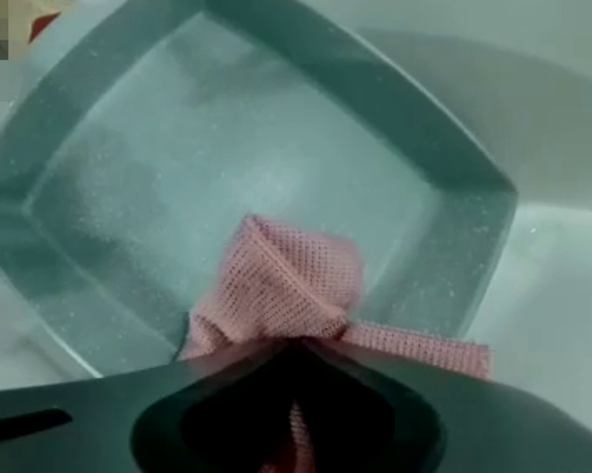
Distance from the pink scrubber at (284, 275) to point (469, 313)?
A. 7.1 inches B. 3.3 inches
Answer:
B. 3.3 inches
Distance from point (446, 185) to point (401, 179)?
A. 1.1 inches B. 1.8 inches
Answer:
A. 1.1 inches
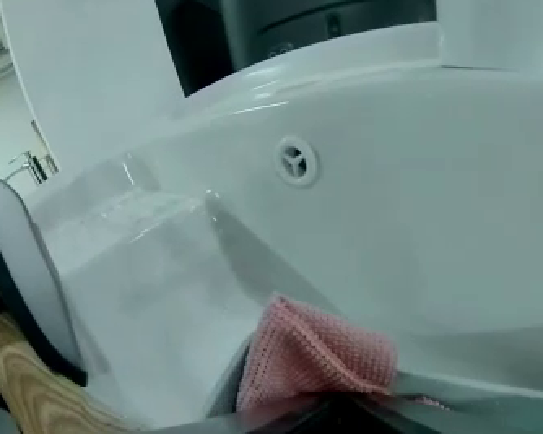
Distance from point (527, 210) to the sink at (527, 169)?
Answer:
0.6 inches
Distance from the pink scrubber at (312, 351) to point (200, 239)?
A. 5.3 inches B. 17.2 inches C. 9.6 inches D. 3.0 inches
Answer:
A. 5.3 inches
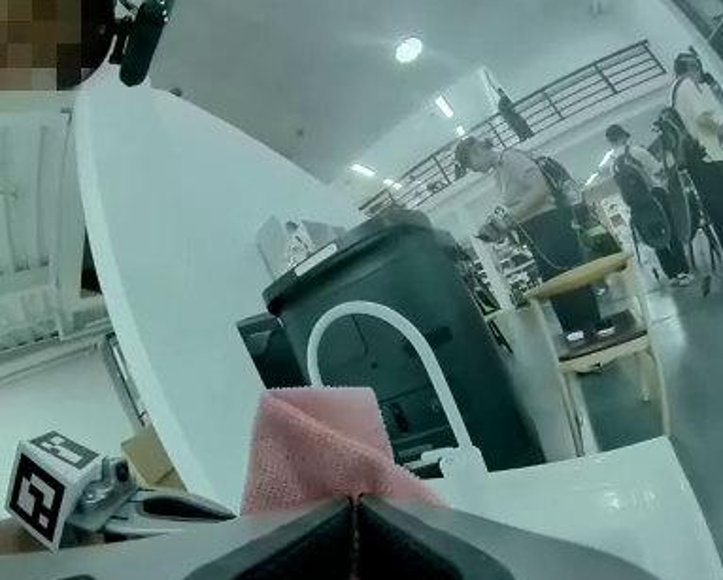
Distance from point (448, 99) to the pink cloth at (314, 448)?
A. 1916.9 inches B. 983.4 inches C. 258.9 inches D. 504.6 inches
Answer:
C. 258.9 inches
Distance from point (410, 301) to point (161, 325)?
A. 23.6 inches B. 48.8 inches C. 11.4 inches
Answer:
A. 23.6 inches
